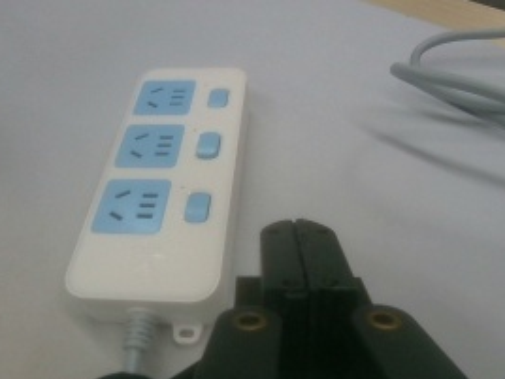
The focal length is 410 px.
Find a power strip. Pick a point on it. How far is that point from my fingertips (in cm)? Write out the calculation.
Where the fingertips would meet: at (289, 250), depth ≈ 11.2 cm
Power strip: at (151, 266), depth ≈ 18.3 cm
Ahead = object depth - fingertip depth = 18.3 - 11.2 = 7.1 cm
Right of the fingertips ≈ -5.6 cm
Down from the fingertips ≈ 1.2 cm
Total distance = √(ahead² + right² + down²) = √(7.1² + (-5.6)² + 1.2²) = 9.1 cm
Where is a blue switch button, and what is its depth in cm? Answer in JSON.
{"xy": [198, 202], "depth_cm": 20.3}
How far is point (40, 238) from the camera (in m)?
0.23
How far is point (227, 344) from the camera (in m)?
0.07
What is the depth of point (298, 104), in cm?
28.6
